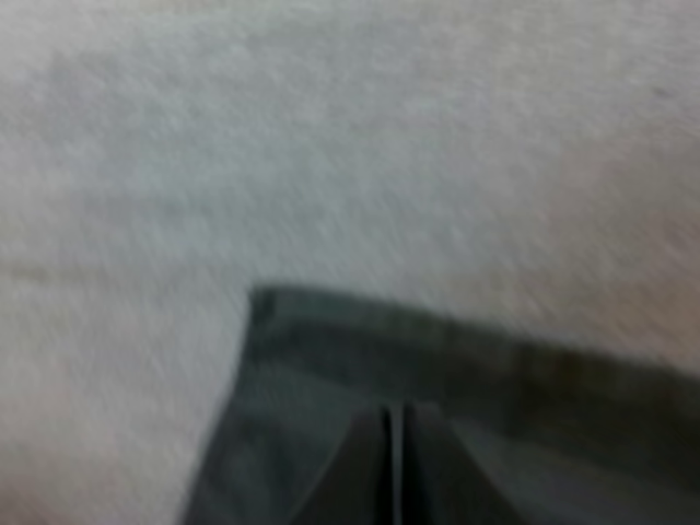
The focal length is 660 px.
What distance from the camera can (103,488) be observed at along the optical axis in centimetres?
34.9

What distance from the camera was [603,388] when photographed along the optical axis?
278mm

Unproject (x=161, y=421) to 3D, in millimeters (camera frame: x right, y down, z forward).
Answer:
(-101, 77, 345)

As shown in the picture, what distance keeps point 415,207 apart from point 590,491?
0.481 feet

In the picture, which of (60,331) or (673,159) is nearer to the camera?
(673,159)

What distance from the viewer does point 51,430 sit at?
1.198ft

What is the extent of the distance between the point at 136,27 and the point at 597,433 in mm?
339

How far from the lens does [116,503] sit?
34.5 cm

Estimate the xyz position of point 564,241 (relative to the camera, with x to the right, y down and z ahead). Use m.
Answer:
(0.092, -0.014, 0.297)

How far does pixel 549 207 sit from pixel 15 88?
1.111ft

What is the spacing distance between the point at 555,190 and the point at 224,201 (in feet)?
0.558

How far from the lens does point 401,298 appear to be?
0.316m

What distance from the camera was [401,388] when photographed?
31.0 cm

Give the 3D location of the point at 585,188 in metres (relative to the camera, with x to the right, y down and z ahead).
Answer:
(0.101, -0.038, 0.297)

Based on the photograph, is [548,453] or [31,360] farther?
[31,360]

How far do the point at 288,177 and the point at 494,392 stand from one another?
0.151 metres

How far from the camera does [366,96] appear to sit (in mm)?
342

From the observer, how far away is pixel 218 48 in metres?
0.378

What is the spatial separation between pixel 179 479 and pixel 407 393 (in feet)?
0.407

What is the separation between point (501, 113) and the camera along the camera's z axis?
12.44 inches

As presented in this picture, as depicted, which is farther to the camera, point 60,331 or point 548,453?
point 60,331
